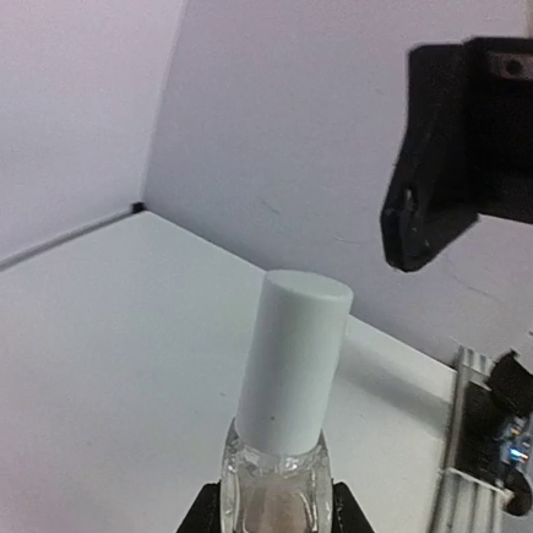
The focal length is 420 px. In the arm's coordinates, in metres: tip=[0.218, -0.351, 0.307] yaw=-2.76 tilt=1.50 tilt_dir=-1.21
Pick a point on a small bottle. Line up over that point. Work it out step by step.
Small bottle: pixel (277, 483)
Going straight down, the gripper lands at: (280, 497)
Gap right in the picture: about -0.007 m
Gap up in the picture: about -0.012 m (measured parallel to the ground, though from here the point appears above the landing spot)
Picture right, in the arm's axes = (cos(yaw), sin(yaw)) = (cos(-2.76), sin(-2.76)) = (-0.928, -0.372)
Picture up, in the arm's axes = (-sin(yaw), cos(yaw)) = (0.372, -0.928)
Move = gap right * picture right + gap up * picture up = -0.007 * (-0.928, -0.372) + (-0.012) * (0.372, -0.928) = (0.002, 0.014) m
Goal = tip + move = (0.218, -0.351) + (0.002, 0.014) = (0.220, -0.337) m
Length of the move = sqrt(0.002^2 + 0.014^2) = 0.014 m
Lined up before moving (within 0.02 m)? 0.014 < 0.02, so yes
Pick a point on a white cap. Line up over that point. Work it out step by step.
White cap: pixel (304, 306)
Going straight down, the gripper lands at: (280, 497)
Gap right in the picture: about -0.012 m (measured parallel to the ground, though from here the point appears right of the landing spot)
Gap up in the picture: about 0.000 m
Picture right, in the arm's axes = (cos(yaw), sin(yaw)) = (cos(-2.76), sin(-2.76)) = (-0.928, -0.372)
Picture up, in the arm's axes = (-sin(yaw), cos(yaw)) = (0.372, -0.928)
Move = gap right * picture right + gap up * picture up = -0.012 * (-0.928, -0.372) + 0.000 * (0.372, -0.928) = (0.011, 0.004) m
Goal = tip + move = (0.218, -0.351) + (0.011, 0.004) = (0.229, -0.347) m
Length of the move = sqrt(0.011^2 + 0.004^2) = 0.012 m
Lined up before moving (within 0.02 m)? 0.012 < 0.02, so yes
